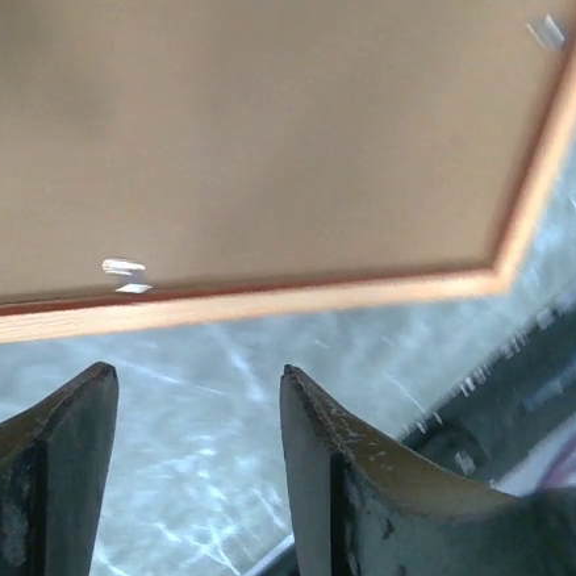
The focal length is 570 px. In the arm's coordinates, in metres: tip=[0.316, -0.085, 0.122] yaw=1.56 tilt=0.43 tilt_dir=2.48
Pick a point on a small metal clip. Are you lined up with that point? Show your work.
Small metal clip: at (117, 267)
Where the gripper would land: (135, 213)
Gap right in the picture ≈ -0.010 m
Gap up in the picture ≈ -0.024 m
Picture right, in the arm's axes = (cos(yaw), sin(yaw)) = (cos(1.56), sin(1.56)) = (0.011, 1.000)
Picture up, in the arm's axes = (-sin(yaw), cos(yaw)) = (-1.000, 0.011)
Move = gap right × picture right + gap up × picture up = -0.010 × (0.011, 1.000) + (-0.024) × (-1.000, 0.011) = (0.024, -0.010) m
Goal = tip + move = (0.316, -0.085) + (0.024, -0.010) = (0.340, -0.095) m
Length of the move = √(0.024² + (-0.010)²) = 0.026 m
Lined up (within 0.02 m)? 0.026 ≥ 0.02, so no
